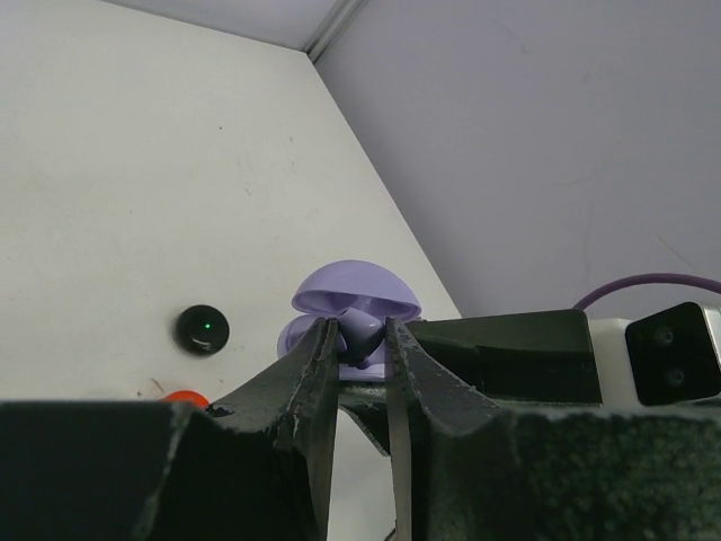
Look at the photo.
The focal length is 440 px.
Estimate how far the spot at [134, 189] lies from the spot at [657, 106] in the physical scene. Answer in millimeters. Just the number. 629
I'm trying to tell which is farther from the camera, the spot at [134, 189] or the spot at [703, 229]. spot at [703, 229]
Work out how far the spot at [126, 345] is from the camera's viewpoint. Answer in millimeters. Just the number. 368
